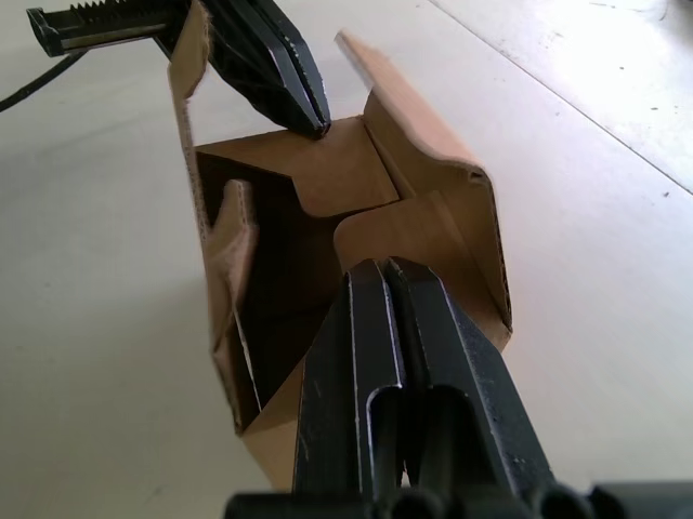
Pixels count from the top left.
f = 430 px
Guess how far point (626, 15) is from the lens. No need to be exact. approx. 32 centimetres
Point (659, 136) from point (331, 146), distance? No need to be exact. approx. 20 centimetres
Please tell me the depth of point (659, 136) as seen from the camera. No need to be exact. approx. 23 centimetres
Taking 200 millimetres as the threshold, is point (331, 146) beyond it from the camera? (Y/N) N
